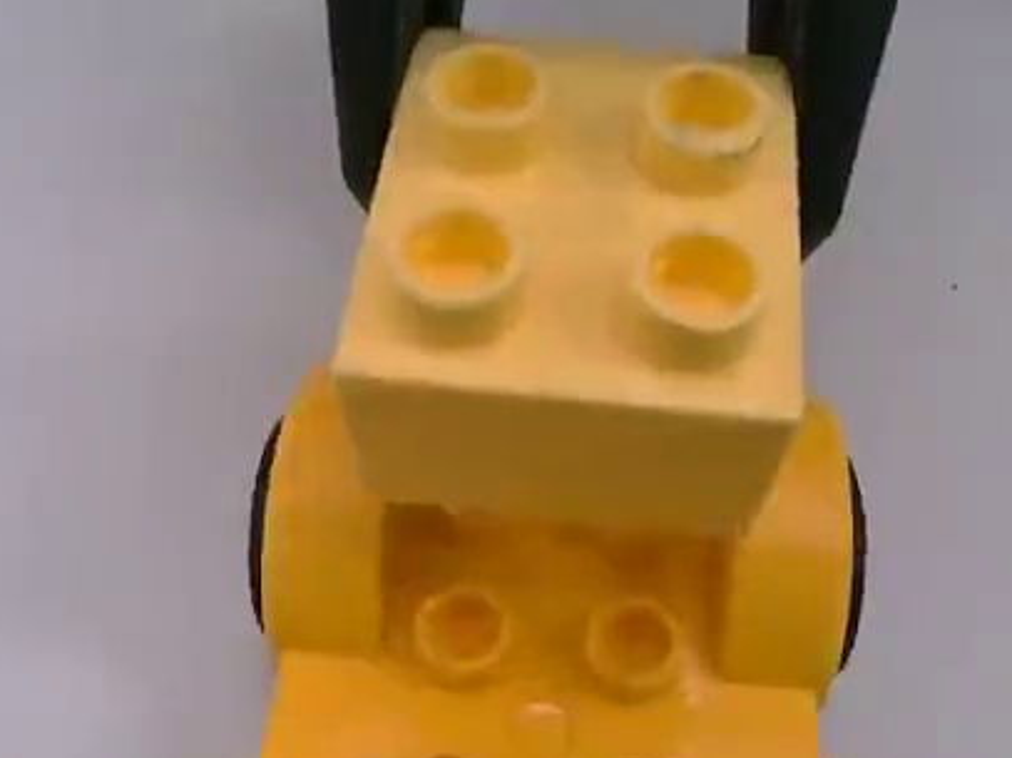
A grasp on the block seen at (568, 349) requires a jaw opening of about 3 centimetres.
